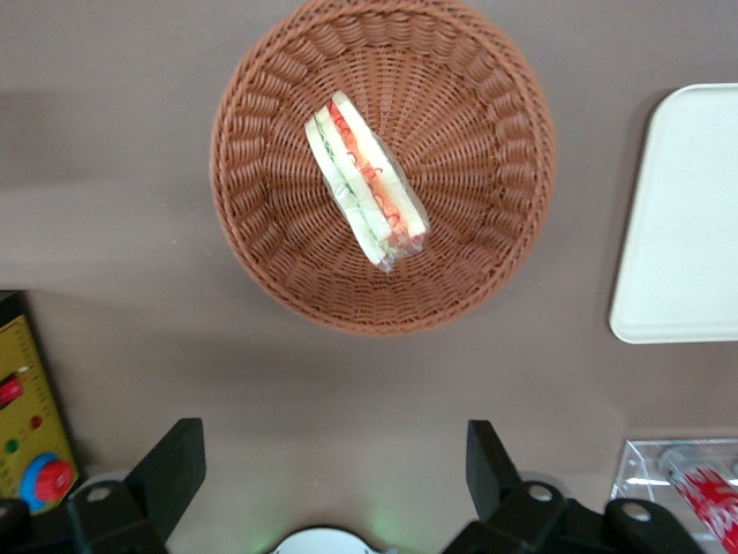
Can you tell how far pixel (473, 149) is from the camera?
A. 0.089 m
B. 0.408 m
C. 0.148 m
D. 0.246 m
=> B
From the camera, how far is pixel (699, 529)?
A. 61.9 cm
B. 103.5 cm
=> A
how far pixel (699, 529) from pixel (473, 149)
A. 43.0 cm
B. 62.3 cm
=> B
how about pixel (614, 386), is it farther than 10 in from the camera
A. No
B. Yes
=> B
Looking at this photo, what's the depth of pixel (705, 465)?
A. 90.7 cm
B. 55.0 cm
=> B
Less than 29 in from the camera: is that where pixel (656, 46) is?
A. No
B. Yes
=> B
